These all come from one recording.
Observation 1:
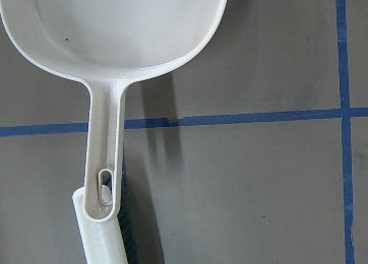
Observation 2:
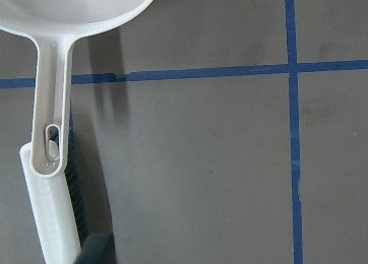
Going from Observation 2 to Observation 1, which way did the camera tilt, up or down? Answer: up
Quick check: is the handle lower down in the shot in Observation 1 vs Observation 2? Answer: yes
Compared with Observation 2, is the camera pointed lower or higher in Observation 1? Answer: higher
